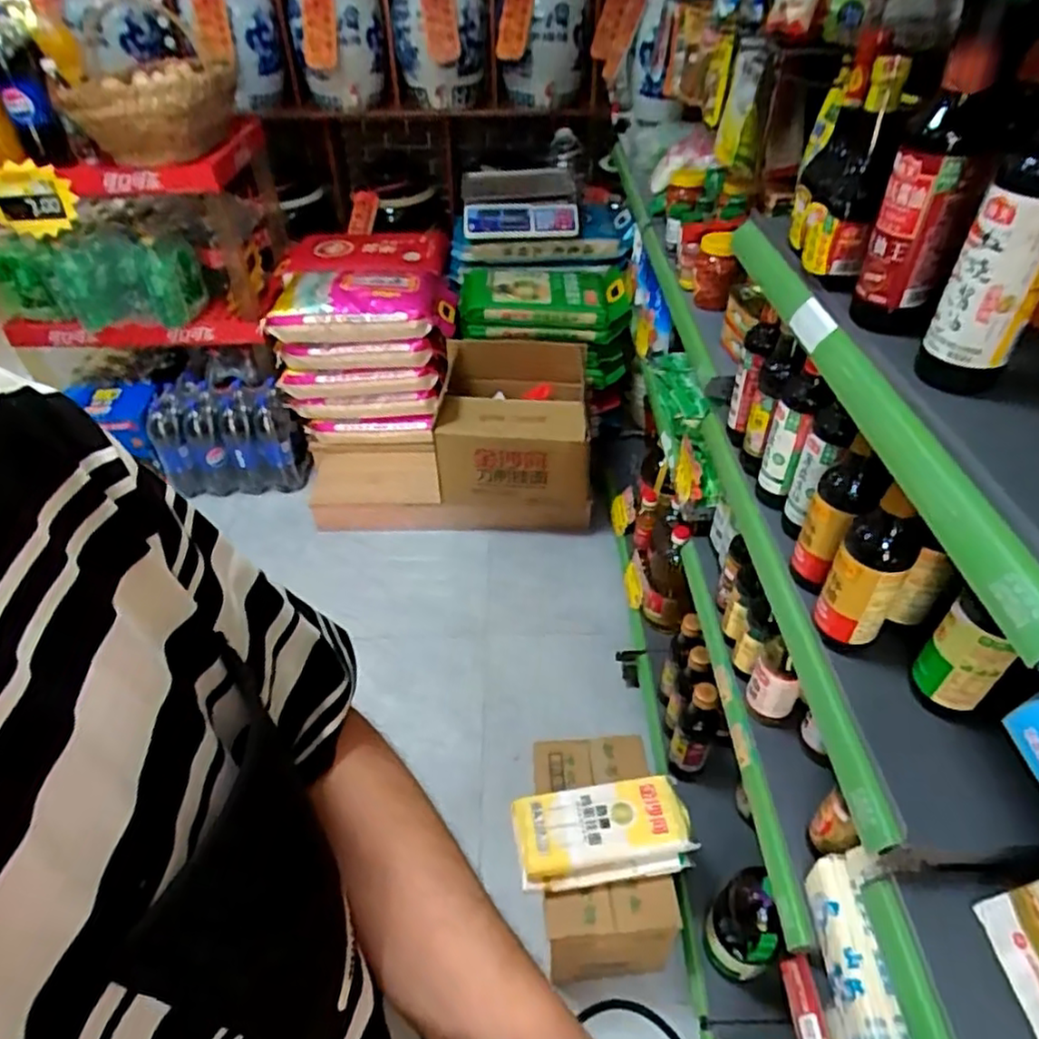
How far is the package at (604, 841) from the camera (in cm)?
106.8
